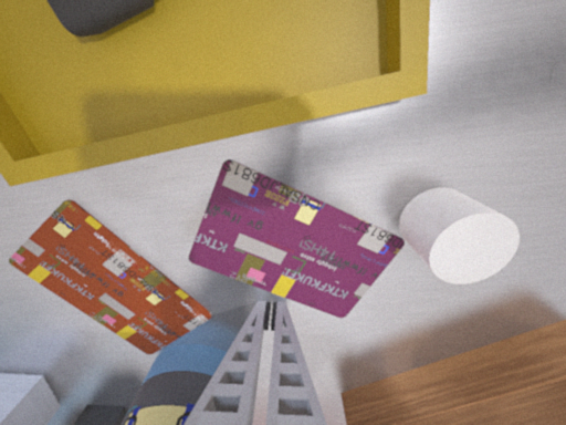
3D dist the cap at (458, 236) to pixel (482, 198): 3 cm
pixel (461, 38) z distance from camera: 8 cm
the card at (290, 241) z distance from camera: 11 cm
dist pixel (191, 349) to the card at (290, 241): 9 cm
nearer the camera, the cap at (458, 236) or pixel (191, 349): the cap at (458, 236)
